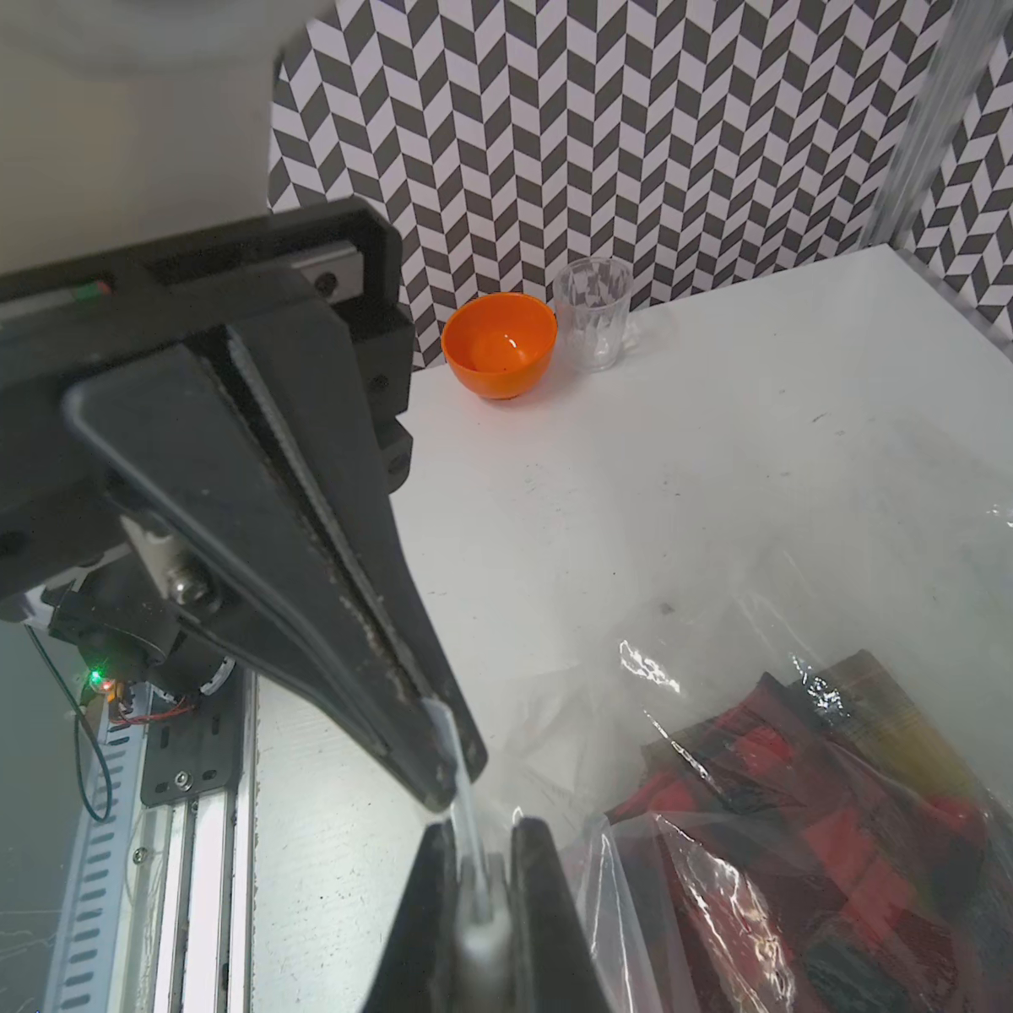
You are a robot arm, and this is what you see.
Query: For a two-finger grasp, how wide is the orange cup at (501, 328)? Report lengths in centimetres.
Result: 11.5 centimeters
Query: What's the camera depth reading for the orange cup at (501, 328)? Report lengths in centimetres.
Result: 60.6 centimeters
